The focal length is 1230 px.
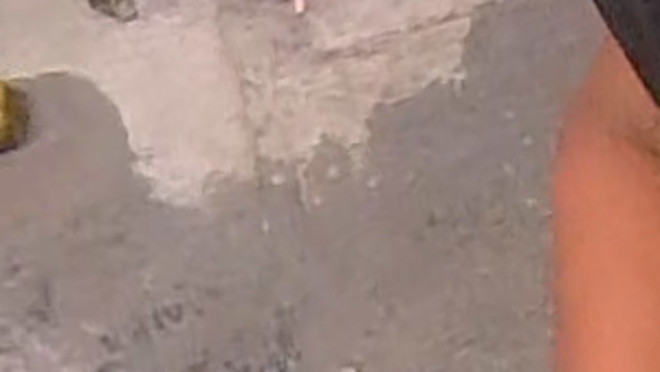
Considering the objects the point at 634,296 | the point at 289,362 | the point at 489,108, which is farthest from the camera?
the point at 489,108

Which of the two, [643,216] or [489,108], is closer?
[643,216]

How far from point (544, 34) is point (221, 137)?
1.553 feet

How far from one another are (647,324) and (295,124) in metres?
1.292

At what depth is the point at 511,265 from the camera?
4.987ft

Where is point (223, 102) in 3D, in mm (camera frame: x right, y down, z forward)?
(-144, -114, 1676)

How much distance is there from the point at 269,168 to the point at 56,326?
0.331 m

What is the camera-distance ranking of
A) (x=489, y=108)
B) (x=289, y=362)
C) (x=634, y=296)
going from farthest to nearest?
(x=489, y=108)
(x=289, y=362)
(x=634, y=296)

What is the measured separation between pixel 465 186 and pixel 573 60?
0.244 meters

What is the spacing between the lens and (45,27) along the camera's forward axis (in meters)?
1.788

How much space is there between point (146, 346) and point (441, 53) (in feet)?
1.890

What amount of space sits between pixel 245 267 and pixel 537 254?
36.6cm

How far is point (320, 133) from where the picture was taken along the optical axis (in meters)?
1.648

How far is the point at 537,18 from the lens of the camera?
1732mm

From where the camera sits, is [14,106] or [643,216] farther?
[14,106]

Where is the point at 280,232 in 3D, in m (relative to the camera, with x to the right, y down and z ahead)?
(-0.062, 0.058, 1.572)

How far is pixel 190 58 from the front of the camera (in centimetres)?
172.9

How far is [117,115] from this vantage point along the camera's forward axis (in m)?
1.712

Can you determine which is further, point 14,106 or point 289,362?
point 14,106

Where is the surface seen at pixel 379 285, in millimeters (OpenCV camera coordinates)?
(62, 122, 1528)

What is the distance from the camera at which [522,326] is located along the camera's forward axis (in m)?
1.475

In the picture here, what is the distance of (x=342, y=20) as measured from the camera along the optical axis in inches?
69.21

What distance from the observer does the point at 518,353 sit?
1.459 m
